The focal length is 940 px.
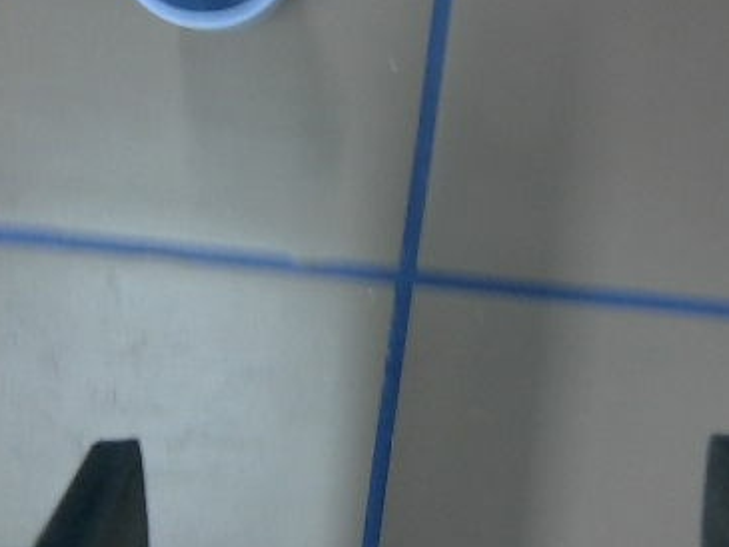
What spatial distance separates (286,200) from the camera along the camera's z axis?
19.65 inches

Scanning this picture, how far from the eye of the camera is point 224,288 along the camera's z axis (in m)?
0.507

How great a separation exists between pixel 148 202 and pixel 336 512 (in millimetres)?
202

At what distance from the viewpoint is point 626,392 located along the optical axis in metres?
0.523

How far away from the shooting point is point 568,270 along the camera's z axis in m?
0.510

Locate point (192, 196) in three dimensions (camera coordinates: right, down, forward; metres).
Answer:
(-0.092, -0.041, 0.497)

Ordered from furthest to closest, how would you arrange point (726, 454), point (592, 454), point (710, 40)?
1. point (592, 454)
2. point (710, 40)
3. point (726, 454)

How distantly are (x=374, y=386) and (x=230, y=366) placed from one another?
0.262ft

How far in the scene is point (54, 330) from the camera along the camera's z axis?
0.508 meters

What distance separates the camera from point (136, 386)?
1.691ft

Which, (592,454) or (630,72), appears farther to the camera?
(592,454)

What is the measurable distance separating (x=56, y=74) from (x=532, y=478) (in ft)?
1.114

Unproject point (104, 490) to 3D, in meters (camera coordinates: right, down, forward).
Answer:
(-0.035, 0.029, 0.128)

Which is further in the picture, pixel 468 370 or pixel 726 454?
pixel 468 370

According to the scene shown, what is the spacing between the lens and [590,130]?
497mm

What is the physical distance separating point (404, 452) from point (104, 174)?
0.223 metres

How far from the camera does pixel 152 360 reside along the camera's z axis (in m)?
0.513

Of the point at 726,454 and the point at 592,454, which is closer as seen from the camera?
the point at 726,454

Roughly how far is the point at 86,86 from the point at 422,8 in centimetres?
18.1

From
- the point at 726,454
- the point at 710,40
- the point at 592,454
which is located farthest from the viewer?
the point at 592,454

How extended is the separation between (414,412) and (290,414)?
0.068 m

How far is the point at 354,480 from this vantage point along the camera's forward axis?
528 mm

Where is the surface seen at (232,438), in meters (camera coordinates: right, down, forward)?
(-0.073, 0.091, 0.522)
